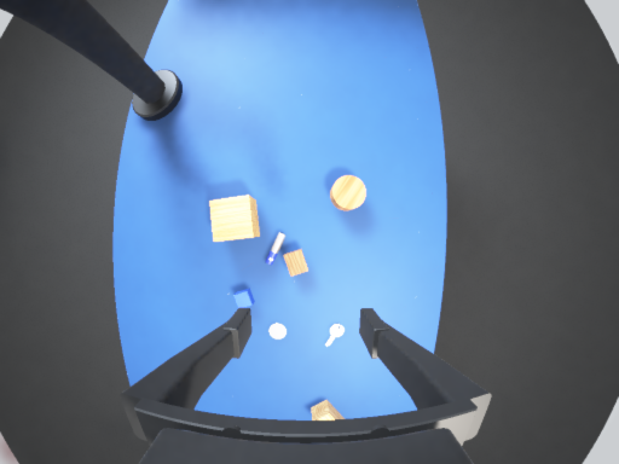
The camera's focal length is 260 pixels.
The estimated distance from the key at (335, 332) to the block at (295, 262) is 0.12m.
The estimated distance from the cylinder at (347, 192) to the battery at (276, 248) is 0.12m.
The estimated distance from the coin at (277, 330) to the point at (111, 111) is 1.45m.
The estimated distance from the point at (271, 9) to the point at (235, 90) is 0.19m.
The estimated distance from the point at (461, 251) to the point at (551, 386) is 1.55m.
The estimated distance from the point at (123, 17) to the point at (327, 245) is 2.06m.
